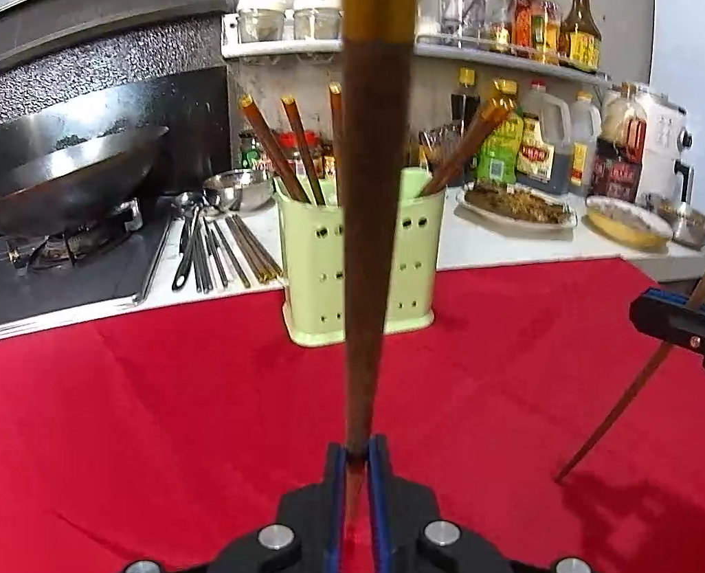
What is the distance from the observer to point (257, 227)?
64.8 centimetres

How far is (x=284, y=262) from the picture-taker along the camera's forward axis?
14.55 inches

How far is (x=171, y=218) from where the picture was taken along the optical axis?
68.1 cm

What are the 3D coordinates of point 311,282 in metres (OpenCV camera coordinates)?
(-0.034, -0.004, 0.354)

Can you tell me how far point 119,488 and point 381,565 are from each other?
25.3 centimetres

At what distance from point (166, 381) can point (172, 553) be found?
16.3 cm

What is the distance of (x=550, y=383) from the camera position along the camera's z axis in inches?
13.24

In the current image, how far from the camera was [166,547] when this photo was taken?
202 mm

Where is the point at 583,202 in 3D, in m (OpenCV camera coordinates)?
(0.516, -0.207, 0.848)

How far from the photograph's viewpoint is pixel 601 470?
25.1 cm

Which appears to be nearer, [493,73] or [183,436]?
[183,436]

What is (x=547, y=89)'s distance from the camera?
829 millimetres

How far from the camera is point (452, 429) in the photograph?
0.293 m

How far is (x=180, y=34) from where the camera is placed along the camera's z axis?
2.136 feet

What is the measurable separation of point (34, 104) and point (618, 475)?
3.423ft

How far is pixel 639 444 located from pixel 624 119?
2.458 ft

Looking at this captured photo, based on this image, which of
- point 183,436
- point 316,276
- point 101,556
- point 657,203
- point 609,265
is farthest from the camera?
point 657,203

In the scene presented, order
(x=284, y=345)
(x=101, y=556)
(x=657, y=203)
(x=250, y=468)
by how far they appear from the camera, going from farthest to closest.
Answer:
(x=657, y=203) > (x=284, y=345) > (x=250, y=468) > (x=101, y=556)

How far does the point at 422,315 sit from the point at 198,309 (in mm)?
232

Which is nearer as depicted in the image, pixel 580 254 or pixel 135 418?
pixel 135 418

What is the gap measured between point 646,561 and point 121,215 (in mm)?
762

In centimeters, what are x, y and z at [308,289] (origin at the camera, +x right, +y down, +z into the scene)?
(-3.7, 0.2, 35.7)

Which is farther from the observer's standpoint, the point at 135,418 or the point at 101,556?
the point at 135,418
